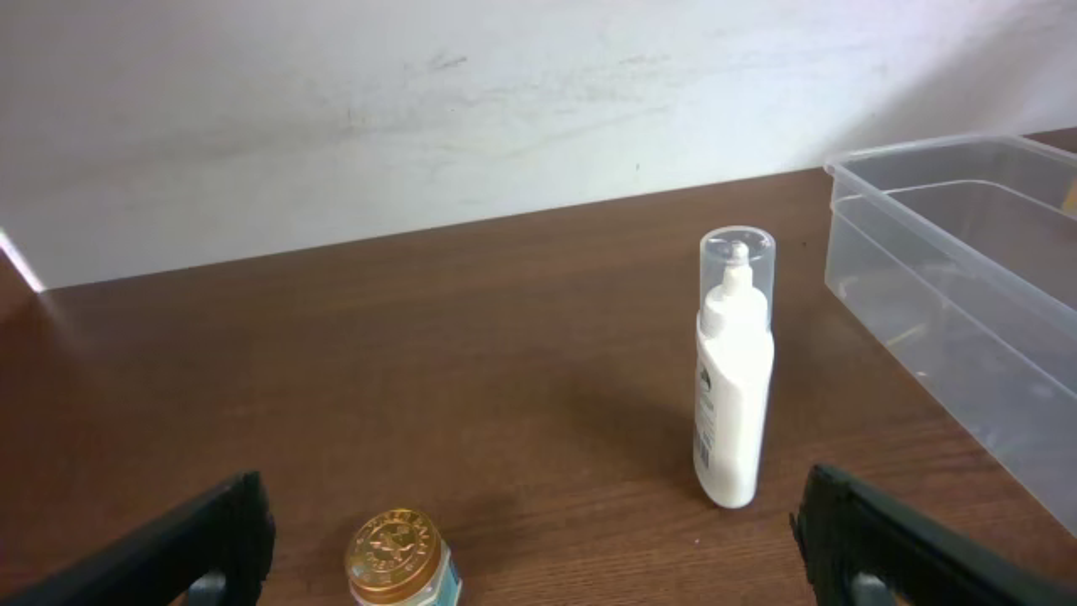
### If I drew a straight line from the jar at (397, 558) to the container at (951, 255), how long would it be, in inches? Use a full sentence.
The estimated distance from the container at (951, 255) to the jar at (397, 558) is 11.8 in.

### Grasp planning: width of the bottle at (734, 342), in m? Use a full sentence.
The width across the bottle at (734, 342) works out to 0.030 m.

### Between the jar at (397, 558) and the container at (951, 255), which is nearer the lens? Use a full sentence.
The container at (951, 255) and the jar at (397, 558) differ in depth, and the closer of them is the jar.

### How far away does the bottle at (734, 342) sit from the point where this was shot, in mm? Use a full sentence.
The range from the camera to the bottle at (734, 342) is 225 mm.

